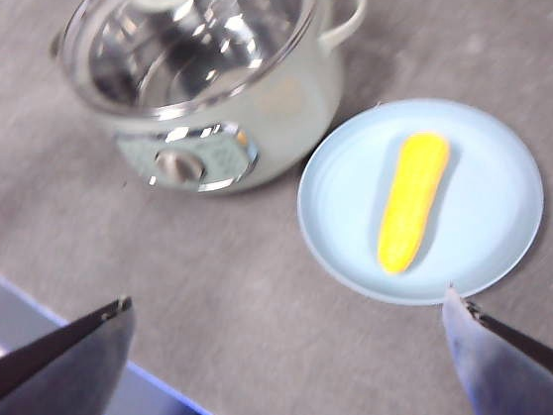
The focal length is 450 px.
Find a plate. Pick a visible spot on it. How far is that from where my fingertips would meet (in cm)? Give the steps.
Where the fingertips would meet: pixel (292, 308), depth ≈ 13.4 cm
Plate: pixel (494, 163), depth ≈ 39.9 cm
Ahead = object depth − fingertip depth = 39.9 − 13.4 = 26.5 cm
Right of the fingertips ≈ 17.9 cm
Down from the fingertips ≈ -7.8 cm
Distance = √(ahead² + right² + down²) = √(26.5² + 17.9² + (-7.8)²) = 32.9 cm
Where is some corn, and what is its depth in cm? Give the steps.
Pixel: (411, 213)
Edge pixels: (392, 274), (430, 133)
Apparent size = √((430 − 392)² + (274 − 133)²) = 146 px
Real size ≈ 12.8 cm
Depth = focal length × real size ÷ apparent size = 450 × 12.8 ÷ 146 = 39.5 cm
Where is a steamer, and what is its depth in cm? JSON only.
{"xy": [216, 75], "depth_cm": 49.6}
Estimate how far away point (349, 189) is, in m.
0.423
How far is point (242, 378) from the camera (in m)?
0.373
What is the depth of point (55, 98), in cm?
59.7
